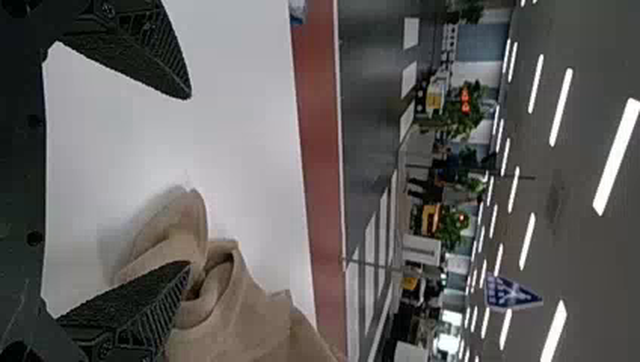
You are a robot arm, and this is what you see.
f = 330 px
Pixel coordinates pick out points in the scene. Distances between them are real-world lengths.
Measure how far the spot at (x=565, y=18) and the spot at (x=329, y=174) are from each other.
19.5 ft.
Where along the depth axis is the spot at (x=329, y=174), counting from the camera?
10.6 ft.
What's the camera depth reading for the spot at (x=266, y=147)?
1.8 ft.
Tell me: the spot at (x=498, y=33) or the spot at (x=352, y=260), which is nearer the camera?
The spot at (x=352, y=260).
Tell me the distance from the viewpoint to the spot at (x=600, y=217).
12.2 ft.
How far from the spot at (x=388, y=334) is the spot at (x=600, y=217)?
20.8 ft.
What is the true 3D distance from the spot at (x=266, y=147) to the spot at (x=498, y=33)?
50.0 ft.
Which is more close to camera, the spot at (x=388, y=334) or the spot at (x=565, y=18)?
The spot at (x=565, y=18).
